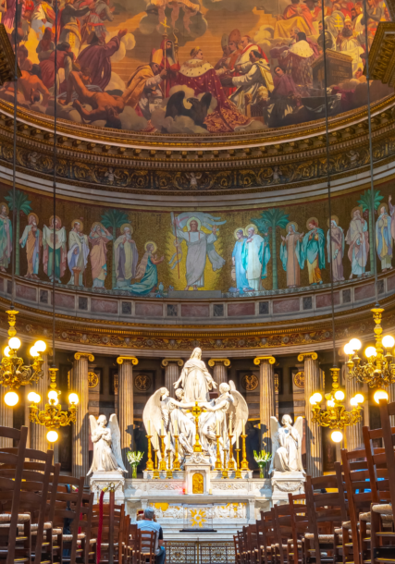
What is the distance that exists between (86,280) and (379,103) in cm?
972

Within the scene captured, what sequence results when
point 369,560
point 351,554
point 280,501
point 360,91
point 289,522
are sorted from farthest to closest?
point 360,91
point 280,501
point 289,522
point 351,554
point 369,560

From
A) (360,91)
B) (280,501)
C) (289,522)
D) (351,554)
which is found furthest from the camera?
(360,91)

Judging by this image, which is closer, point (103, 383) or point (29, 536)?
point (29, 536)

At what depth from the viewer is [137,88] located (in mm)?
33347

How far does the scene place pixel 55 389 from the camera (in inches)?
921

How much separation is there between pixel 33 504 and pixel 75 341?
23093 mm

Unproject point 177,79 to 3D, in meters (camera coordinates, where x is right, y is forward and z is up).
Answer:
(-0.62, 33.52, 6.17)

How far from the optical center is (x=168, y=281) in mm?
33325

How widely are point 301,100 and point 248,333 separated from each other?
7.03 metres

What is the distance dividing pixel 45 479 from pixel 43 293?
2317 centimetres

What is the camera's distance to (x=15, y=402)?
18.8 meters

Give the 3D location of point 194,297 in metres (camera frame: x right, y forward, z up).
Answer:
(-0.08, 33.23, -0.45)

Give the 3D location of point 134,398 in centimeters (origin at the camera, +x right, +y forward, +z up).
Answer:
(-184, 3266, -338)

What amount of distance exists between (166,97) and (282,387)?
939 cm

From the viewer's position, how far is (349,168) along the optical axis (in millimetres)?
31367

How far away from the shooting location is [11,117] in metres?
29.5

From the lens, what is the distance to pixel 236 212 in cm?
3347

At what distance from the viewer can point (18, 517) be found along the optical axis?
763 centimetres

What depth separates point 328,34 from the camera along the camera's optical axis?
31839 mm

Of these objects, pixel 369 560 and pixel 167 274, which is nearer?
pixel 369 560

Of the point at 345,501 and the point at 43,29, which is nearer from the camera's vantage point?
the point at 345,501

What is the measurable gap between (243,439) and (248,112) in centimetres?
1000
